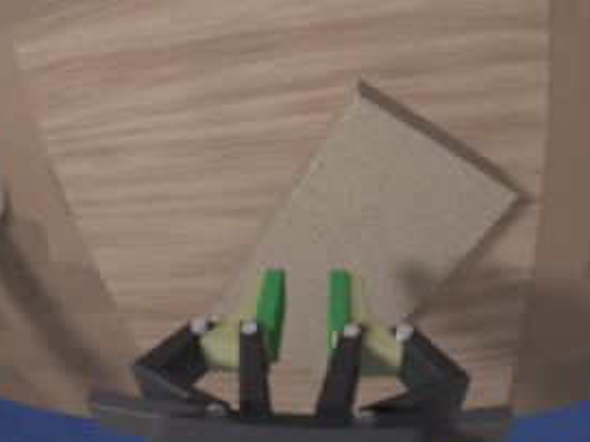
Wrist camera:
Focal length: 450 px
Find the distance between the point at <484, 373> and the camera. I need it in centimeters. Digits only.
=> 35.3
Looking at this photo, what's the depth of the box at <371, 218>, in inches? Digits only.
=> 9.3
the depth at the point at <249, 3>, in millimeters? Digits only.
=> 212
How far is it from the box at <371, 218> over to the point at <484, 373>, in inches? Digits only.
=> 8.4
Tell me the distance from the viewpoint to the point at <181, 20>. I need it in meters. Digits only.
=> 0.220
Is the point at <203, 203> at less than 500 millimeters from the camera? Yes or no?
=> Yes.
